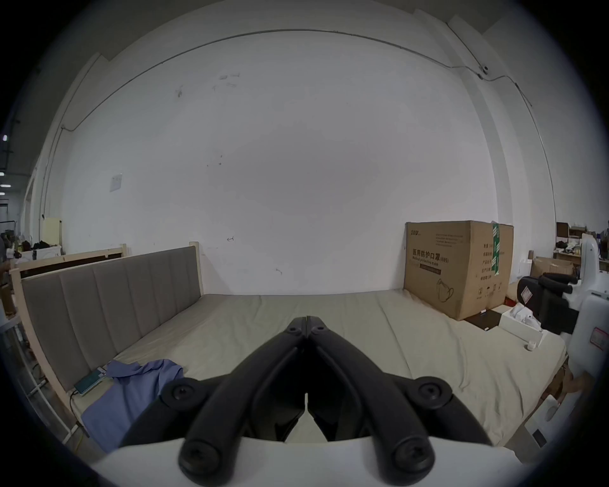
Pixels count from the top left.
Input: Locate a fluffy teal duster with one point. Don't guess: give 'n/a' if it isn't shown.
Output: n/a
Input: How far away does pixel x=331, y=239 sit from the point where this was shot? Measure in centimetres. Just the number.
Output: 117.4
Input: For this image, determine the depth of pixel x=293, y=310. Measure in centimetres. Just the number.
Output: 92.7
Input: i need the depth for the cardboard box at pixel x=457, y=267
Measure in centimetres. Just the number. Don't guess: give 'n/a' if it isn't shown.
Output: 68.0
